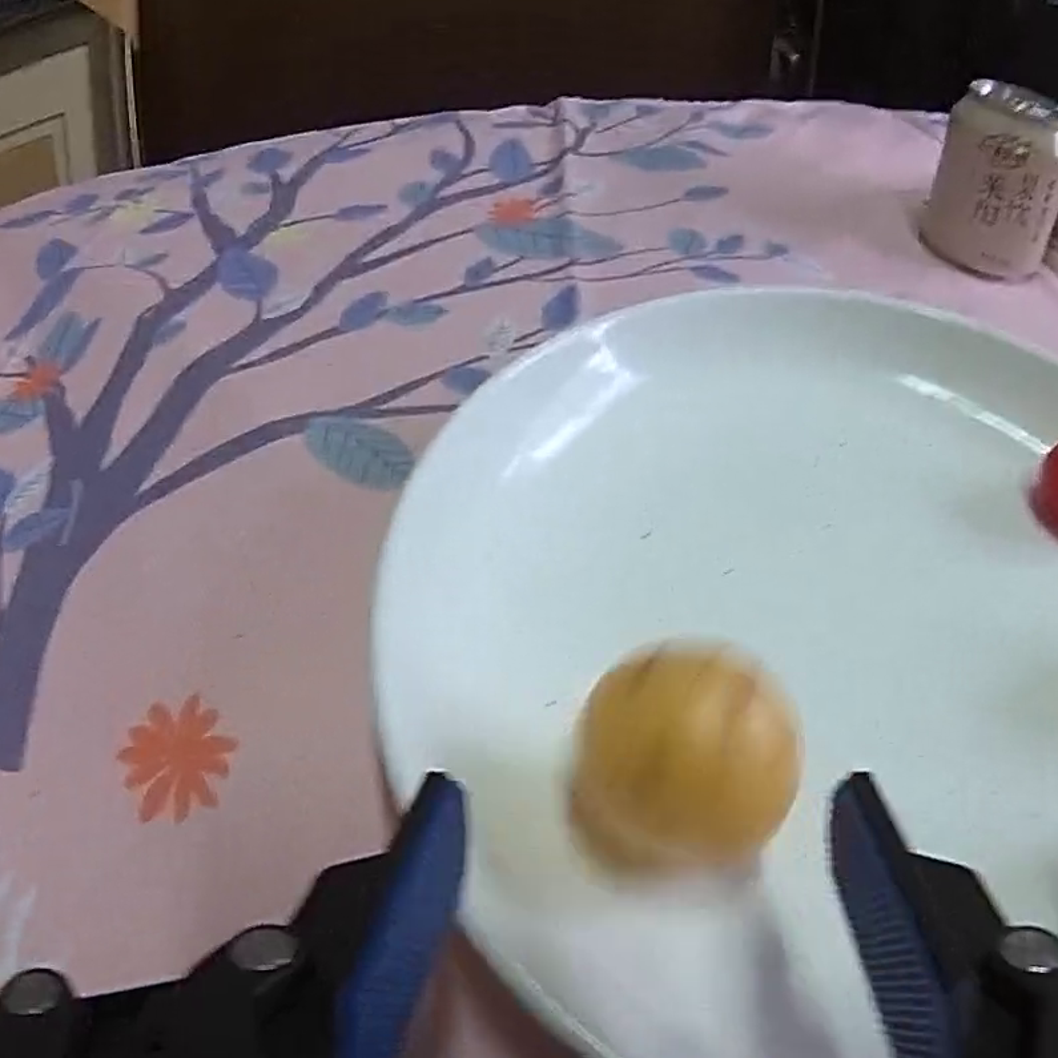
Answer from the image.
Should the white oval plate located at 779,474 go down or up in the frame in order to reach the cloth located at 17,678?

down

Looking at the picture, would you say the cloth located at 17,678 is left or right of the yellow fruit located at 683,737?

left

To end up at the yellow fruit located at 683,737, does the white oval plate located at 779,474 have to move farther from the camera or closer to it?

closer

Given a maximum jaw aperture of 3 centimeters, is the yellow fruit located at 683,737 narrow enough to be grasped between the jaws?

no

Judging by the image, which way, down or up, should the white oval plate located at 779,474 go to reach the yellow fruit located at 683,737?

down

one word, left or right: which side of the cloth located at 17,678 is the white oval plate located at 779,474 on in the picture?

right

